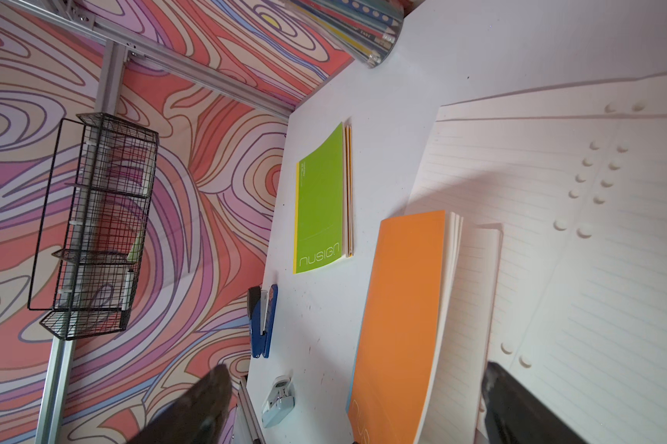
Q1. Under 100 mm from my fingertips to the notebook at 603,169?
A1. No.

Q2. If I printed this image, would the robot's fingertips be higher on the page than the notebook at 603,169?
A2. No.

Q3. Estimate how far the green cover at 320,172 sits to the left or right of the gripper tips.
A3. Left 2.9 in.

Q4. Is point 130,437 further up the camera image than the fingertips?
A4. No.

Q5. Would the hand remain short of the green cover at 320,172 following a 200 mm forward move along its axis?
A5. Yes.

